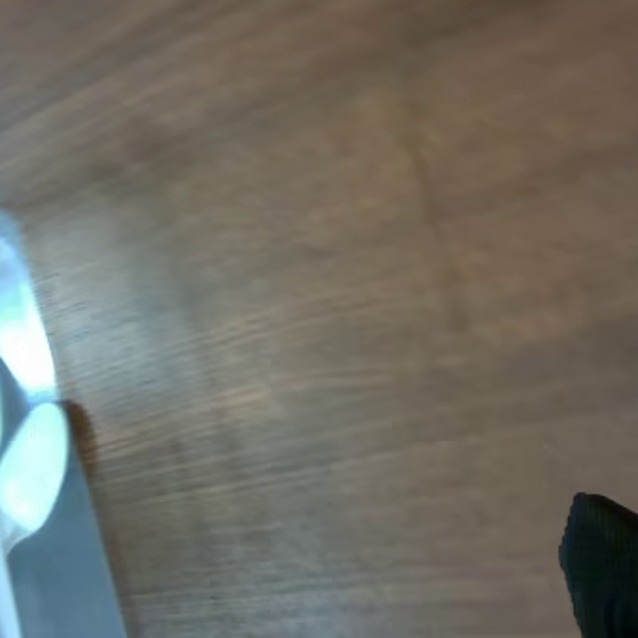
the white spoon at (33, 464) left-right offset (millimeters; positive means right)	-102
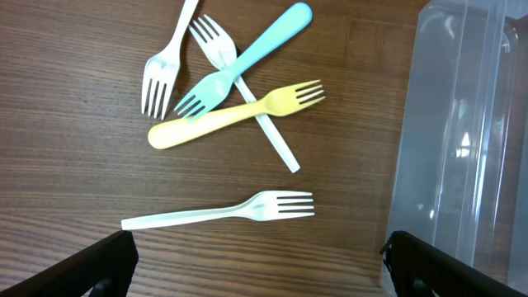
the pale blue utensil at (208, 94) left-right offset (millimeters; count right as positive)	-48
